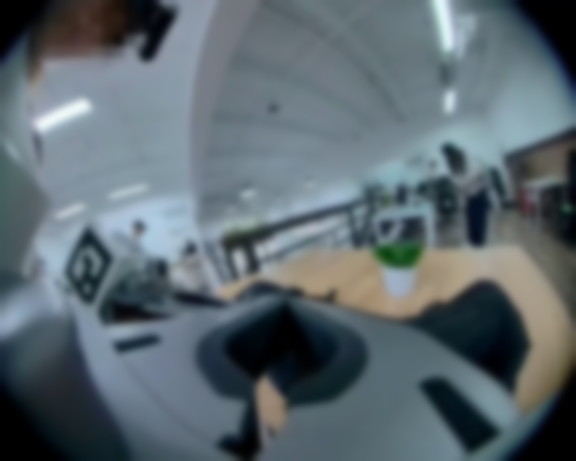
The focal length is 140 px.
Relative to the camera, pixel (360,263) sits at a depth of 606mm.
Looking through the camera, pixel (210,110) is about 930mm away.
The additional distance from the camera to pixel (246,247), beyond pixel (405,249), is 647mm.
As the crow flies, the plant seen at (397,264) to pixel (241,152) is 4818mm.
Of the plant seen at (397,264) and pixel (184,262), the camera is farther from pixel (184,262).
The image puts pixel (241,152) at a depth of 4013mm.
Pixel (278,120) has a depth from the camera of 3077mm.
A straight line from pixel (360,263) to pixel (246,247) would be 718mm long.
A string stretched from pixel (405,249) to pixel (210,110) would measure 1618mm.
